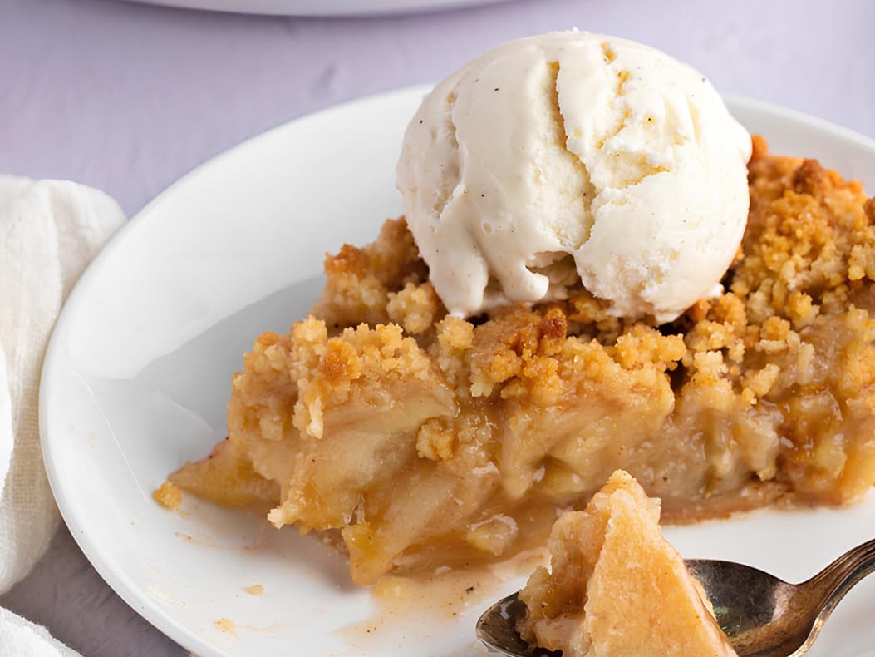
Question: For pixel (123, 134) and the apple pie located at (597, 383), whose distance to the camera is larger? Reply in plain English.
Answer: Pixel (123, 134) is further away.

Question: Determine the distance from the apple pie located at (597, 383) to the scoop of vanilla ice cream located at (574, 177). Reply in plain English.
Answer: Roughly 0.032 m in a straight line.

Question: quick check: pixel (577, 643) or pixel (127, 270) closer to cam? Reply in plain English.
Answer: pixel (577, 643)

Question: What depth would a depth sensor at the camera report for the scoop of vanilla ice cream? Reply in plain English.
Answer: Estimated at 0.370 m.

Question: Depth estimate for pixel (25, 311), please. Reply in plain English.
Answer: Roughly 0.388 m from the viewpoint.

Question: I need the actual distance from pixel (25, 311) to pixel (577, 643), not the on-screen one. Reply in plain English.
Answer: roughly 0.108 m

